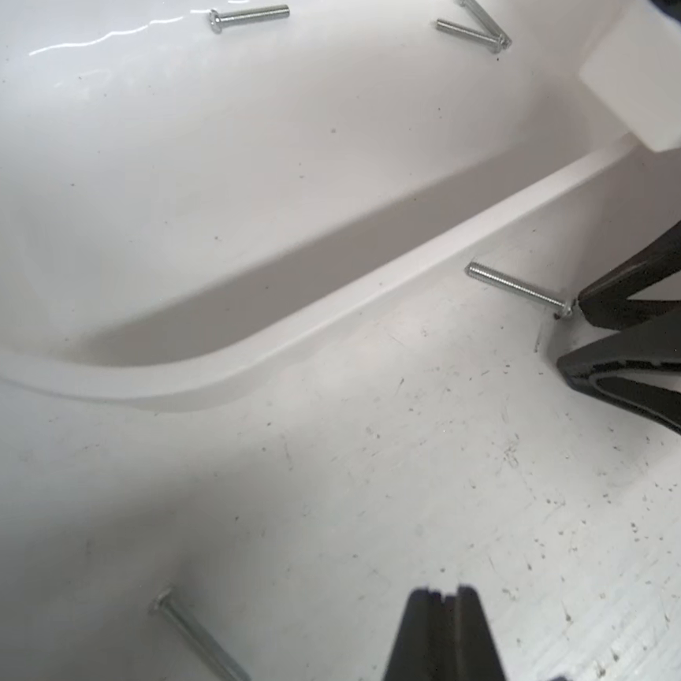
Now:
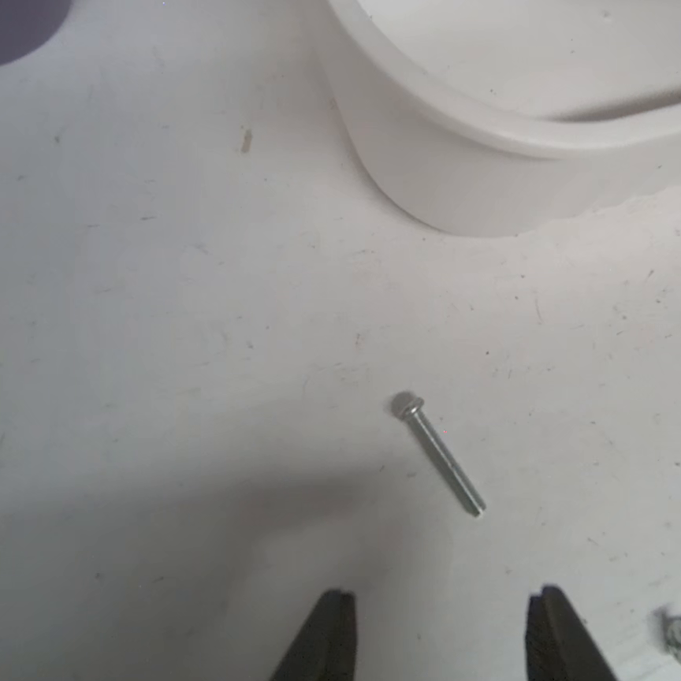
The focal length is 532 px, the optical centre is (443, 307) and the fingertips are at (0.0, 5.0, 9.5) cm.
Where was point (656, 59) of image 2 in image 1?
[382, 171]
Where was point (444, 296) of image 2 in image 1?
[185, 470]
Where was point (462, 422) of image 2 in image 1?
[217, 599]
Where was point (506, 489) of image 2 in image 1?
[270, 655]
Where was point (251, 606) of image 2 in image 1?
out of view
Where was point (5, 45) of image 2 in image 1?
out of view
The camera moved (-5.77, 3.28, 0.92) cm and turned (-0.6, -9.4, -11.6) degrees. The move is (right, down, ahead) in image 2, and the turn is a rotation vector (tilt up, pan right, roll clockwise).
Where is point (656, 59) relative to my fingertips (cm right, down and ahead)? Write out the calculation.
Same point in image 1: (382, 171)
Lens distortion: small
With the camera's turn undone = (382, 171) rotated by (0.6, 9.4, 11.6) degrees = (498, 165)
Disparity in x = 498 - 656 = -158 px
Pixels from centre = 498 - 443 = 55 px
Depth = (focal length × move right - pixels from centre × move ahead) / disparity = (532 × (-5.77) - 55 × 0.92) / (-158) = (-3069.64 - 50.6) / (-158) = -3120.24 / (-158) = 19.7 cm
Right of the camera ≈ 7.9 cm
Down from the camera ≈ -8.6 cm
From the fingertips = (right, down, depth) - fingertips = (7.9, -8.6, 19.7) - (0.0, 5.0, 9.5) = (7.9, -13.6, 10.2) cm
Would the fingertips close on that exact spot? no
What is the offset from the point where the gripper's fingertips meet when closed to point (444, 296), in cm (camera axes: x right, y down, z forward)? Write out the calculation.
Same point in image 1: (185, 470)
Lens distortion: small
With the camera's turn undone = (185, 470) rotated by (0.6, 9.4, 11.6) degrees = (261, 411)
Disparity in x = 261 - 444 = -183 px
Pixels from centre = 261 - 443 = -182 px
Depth = (focal length × move right - pixels from centre × move ahead) / disparity = (532 × (-5.77) - (-182) × 0.92) / (-183) = (-3069.64 - (-167.44)) / (-183) = -2902.2 / (-183) = 15.9 cm
Right of the camera = (x - centre x) × depth / focal length = (444 - 443) × 15.9 / 532 = 0.0 cm
Down from the camera = (y - centre y) × depth / focal length = (296 - 307) × 15.9 / 532 = -0.3 cm
From the fingertips = (right, down, depth) - fingertips = (0.0, -0.3, 15.9) - (0.0, 5.0, 9.5) = (0.0, -5.3, 6.4) cm
Would the fingertips close on that exact spot? no
